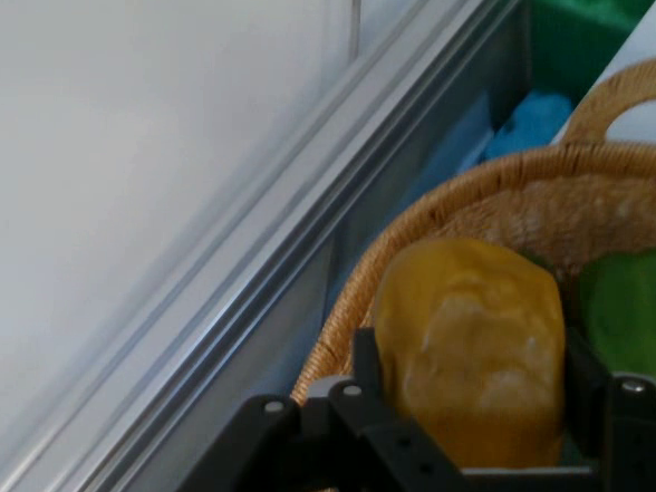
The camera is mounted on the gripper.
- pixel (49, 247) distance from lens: 42.6 centimeters
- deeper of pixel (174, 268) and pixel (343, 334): Pixel (174, 268)
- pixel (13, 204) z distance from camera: 39.3 centimeters
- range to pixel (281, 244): 49.7 centimeters
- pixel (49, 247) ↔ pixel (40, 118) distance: 8.5 centimeters
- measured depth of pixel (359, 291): 36.8 centimeters
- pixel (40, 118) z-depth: 38.1 centimeters
